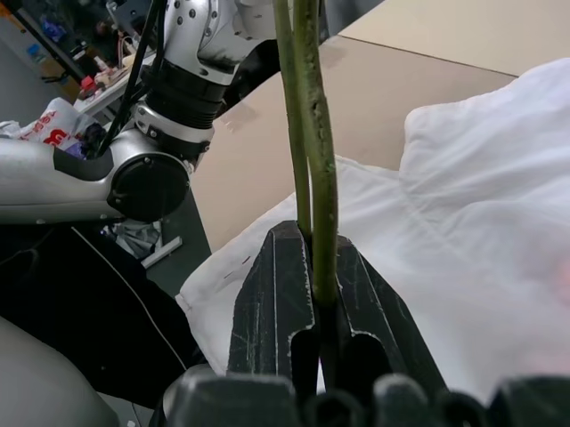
Operator: For this image, is the camera closer to the point at (229, 18) or not, when compared with the point at (435, 199)? Return JSON.
Robot: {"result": true}
Operator: What's the z-distance of the point at (311, 83) from the camera, in millimeters? Return JSON.
Robot: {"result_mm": 60}
Operator: Camera-wise, the point at (376, 298) or the point at (214, 74), which is closer? Return JSON.
Robot: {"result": "point at (376, 298)"}
Operator: Say the depth of the point at (147, 145). [millimeters] Return JSON.
Robot: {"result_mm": 279}
Operator: Along the viewing direction, how far away is the point at (443, 234), in millimeters? Return JSON.
Robot: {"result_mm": 288}
